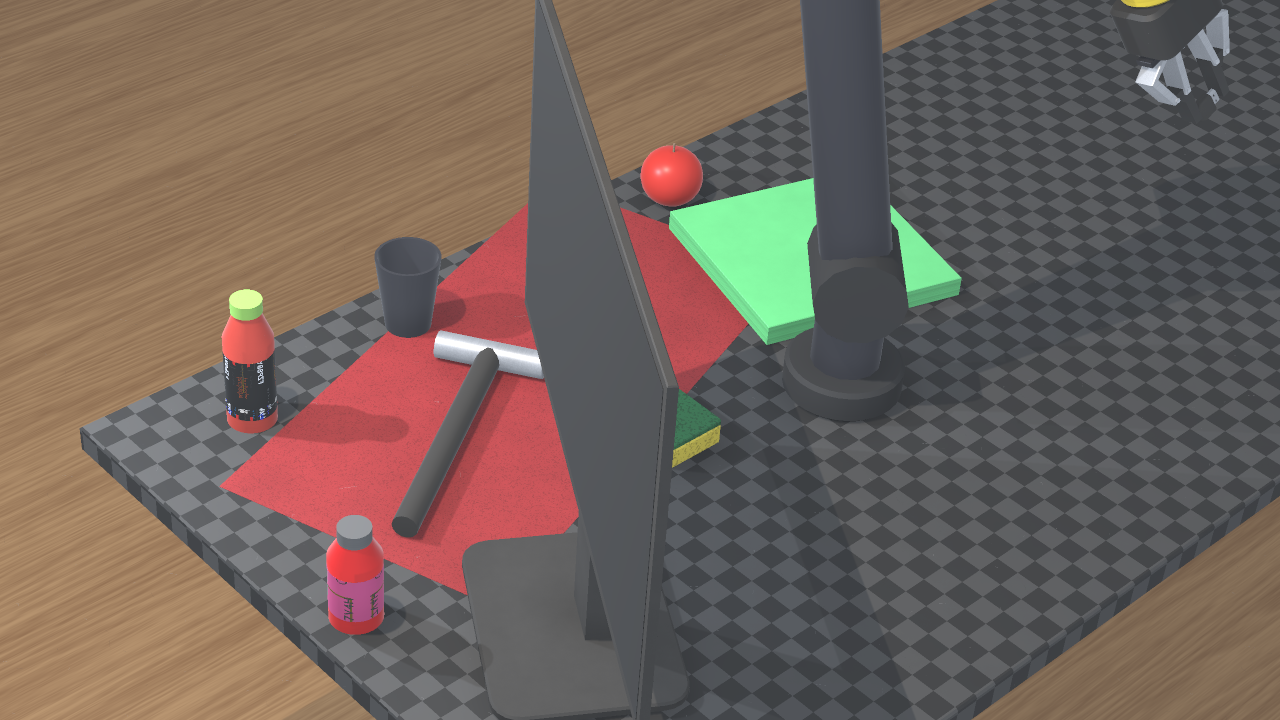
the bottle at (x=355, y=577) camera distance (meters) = 2.0
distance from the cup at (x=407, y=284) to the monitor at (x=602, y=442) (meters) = 0.6
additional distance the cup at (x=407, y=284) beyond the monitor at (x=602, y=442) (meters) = 0.5
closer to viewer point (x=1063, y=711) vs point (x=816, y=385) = point (x=816, y=385)
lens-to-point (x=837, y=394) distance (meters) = 2.3
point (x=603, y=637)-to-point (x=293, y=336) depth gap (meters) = 0.3
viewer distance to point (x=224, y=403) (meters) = 2.3
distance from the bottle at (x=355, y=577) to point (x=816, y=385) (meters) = 0.5
